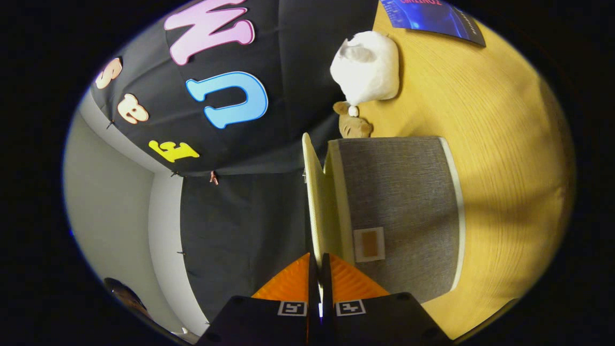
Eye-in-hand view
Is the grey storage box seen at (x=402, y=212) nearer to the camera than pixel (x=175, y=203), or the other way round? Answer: The grey storage box seen at (x=402, y=212)
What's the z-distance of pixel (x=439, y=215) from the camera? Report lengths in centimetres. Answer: Approximately 15.3 cm
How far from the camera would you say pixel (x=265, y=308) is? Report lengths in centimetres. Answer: Approximately 5.4 cm
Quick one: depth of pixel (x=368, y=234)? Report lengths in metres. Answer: Approximately 0.154 m
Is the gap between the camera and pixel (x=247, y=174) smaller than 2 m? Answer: Yes
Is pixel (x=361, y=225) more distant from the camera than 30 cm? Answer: No
